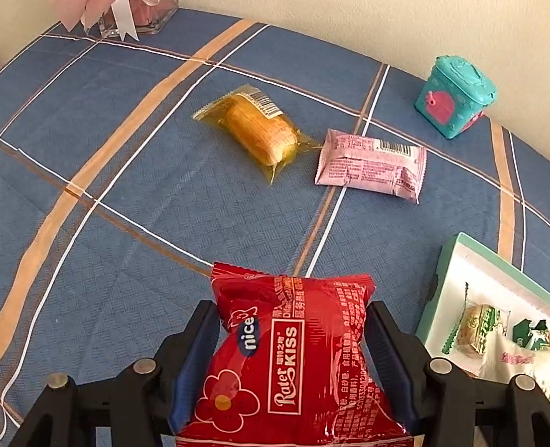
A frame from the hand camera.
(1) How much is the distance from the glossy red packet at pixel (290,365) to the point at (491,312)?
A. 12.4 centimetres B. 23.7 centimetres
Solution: B
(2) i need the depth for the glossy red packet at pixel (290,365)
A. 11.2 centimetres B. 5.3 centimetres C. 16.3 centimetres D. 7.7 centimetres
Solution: D
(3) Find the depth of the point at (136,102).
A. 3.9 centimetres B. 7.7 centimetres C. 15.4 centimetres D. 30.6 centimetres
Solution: D
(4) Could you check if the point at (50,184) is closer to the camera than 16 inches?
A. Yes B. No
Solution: A
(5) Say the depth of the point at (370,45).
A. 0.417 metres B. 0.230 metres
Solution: A
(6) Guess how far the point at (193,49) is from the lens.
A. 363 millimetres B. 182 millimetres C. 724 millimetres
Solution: A
